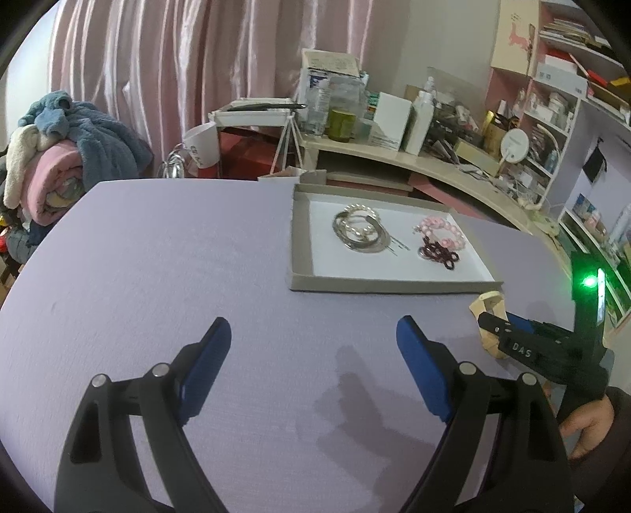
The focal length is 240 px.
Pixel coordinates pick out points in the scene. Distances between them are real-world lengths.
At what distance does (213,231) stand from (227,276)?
0.08 m

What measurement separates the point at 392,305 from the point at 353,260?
7.5 centimetres

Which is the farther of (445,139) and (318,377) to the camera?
(445,139)

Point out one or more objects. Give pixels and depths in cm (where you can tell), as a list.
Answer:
- tray (304,253): 29.0 cm
- green light (588,282)

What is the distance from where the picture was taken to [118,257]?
24.1 centimetres

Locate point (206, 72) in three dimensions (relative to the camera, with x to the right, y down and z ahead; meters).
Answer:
(-0.425, -0.724, 0.670)

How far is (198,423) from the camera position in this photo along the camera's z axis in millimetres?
140

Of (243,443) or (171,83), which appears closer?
(243,443)

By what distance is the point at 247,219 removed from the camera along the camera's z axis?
0.33 metres

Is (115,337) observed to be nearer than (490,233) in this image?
Yes

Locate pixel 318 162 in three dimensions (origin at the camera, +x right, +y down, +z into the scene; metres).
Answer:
(0.012, -0.297, 0.719)

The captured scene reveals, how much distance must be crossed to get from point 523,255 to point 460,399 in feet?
1.74

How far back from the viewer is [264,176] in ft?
2.08

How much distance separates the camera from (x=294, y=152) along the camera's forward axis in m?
0.65

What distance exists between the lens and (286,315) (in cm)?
22.8

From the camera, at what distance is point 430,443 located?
14.5cm

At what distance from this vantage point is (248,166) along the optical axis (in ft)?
2.14

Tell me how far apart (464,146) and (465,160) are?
0.07 metres
